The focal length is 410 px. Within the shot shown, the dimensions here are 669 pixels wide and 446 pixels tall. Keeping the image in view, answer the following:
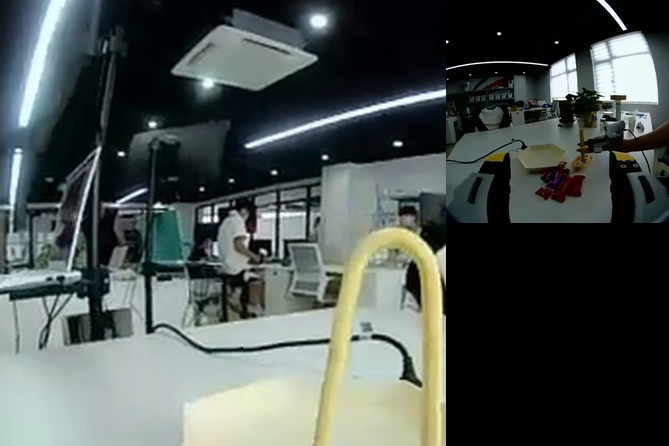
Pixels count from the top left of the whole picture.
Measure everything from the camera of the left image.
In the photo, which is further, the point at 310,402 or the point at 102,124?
the point at 102,124

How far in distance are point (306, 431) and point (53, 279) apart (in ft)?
1.924

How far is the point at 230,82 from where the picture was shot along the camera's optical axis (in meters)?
3.681

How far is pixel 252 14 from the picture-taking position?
2908mm

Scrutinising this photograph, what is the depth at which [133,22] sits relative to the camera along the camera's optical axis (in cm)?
317.1

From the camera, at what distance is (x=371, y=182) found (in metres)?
5.812

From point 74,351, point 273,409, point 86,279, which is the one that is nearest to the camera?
point 273,409

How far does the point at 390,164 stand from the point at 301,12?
330.8cm

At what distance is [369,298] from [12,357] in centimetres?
302.9

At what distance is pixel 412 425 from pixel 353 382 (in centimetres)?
7.2

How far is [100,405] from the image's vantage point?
0.385 m

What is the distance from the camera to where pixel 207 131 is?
207.1cm

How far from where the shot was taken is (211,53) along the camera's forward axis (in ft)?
10.373

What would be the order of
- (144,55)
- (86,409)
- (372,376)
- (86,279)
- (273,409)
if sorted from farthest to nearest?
(144,55), (86,279), (372,376), (86,409), (273,409)

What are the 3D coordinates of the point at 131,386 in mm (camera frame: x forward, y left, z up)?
(450, 117, -181)

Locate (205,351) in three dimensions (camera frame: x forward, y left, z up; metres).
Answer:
(0.602, 0.031, -0.190)

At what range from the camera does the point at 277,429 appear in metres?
0.295

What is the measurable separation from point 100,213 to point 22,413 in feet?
2.067

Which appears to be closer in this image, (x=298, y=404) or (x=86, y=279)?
(x=298, y=404)

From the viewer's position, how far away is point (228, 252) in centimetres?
438.8

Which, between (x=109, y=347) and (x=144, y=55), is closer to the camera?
(x=109, y=347)

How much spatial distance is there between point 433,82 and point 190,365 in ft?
13.703

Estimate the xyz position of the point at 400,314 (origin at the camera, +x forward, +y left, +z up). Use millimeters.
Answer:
(903, -425, -218)
